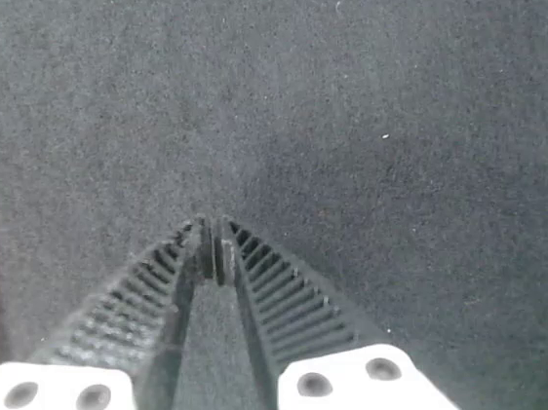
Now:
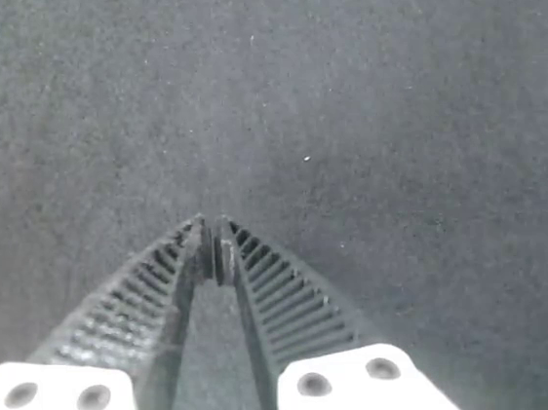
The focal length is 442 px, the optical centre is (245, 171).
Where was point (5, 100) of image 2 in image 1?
[71, 49]
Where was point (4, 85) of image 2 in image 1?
[71, 33]
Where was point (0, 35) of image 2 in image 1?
out of view
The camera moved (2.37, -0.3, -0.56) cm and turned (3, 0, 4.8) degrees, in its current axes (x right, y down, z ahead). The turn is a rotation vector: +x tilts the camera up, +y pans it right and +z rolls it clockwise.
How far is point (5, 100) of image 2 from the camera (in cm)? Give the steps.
Match in image 1: (71, 49)
Lens distortion: small
With the camera's turn undone = (71, 49) rotated by (-3, 0, -4.8) degrees = (65, 88)
Disparity in x = 65 - 5 = 60 px
Pixels from centre = 65 - 245 = -180 px
Depth = (focal length * move right - pixels from centre * move ahead) / disparity = (442 * 2.37 - (-180) * (-0.56)) / 60 = (1047.54 - 100.8) / 60 = 946.74 / 60 = 15.8 cm
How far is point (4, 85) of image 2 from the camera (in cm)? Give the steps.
Match in image 1: (71, 33)
Lens distortion: small
With the camera's turn undone = (71, 33) rotated by (-3, 0, -4.8) degrees = (64, 73)
Disparity in x = 64 - 4 = 60 px
Pixels from centre = 64 - 245 = -181 px
Depth = (focal length * move right - pixels from centre * move ahead) / disparity = (442 * 2.37 - (-181) * (-0.56)) / 60 = (1047.54 - 101.36) / 60 = 946.18 / 60 = 15.8 cm
